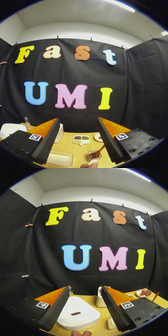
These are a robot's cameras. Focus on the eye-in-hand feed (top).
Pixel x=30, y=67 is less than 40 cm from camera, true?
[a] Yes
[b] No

[b]

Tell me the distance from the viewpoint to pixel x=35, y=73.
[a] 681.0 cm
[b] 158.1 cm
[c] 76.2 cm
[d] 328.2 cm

[c]

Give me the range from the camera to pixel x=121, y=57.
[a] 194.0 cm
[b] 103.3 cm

[b]

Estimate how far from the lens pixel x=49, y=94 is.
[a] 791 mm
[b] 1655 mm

[a]

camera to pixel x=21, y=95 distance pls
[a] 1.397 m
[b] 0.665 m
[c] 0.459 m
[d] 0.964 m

[b]

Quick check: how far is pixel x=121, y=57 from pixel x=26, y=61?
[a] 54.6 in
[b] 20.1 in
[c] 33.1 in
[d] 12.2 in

[a]

